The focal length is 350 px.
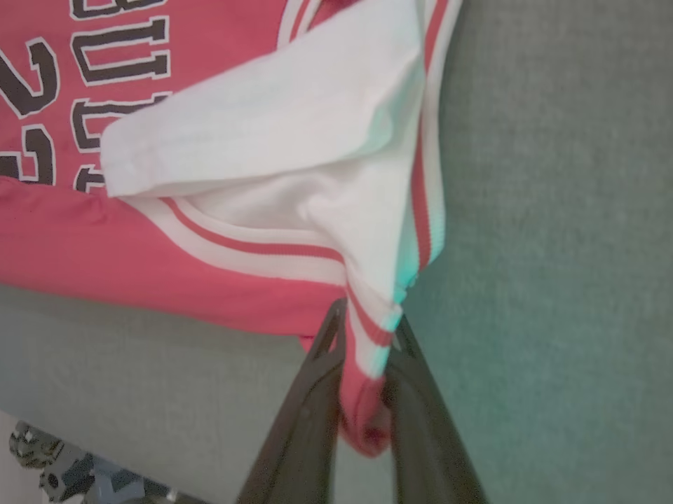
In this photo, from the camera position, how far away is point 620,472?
10.7 centimetres

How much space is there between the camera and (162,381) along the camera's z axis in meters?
0.178

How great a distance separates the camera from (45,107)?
0.189m

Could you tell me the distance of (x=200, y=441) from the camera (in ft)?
0.566

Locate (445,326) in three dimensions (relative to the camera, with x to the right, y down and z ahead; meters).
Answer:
(0.041, 0.028, 0.126)

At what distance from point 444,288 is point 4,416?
1.044ft

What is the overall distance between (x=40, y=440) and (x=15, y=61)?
0.235 m

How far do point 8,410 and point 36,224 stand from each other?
0.162 metres

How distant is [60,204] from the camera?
0.174 m

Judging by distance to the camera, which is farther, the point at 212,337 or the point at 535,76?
the point at 212,337

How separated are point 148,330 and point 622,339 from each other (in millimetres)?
205

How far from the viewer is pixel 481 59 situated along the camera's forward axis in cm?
12.4

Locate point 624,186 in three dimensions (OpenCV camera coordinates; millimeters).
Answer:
(95, -22, 108)

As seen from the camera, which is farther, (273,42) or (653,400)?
(273,42)

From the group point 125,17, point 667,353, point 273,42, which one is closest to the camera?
point 667,353

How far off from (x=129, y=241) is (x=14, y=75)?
5.22 inches

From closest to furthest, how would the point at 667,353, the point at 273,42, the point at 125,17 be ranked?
the point at 667,353
the point at 273,42
the point at 125,17

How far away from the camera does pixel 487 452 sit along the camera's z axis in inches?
4.82

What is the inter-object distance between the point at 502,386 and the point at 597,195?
74mm

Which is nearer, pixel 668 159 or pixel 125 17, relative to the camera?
pixel 668 159

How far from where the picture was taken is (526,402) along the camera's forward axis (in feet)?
0.385

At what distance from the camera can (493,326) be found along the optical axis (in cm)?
12.1

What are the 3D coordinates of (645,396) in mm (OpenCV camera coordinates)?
(106, 49, 105)
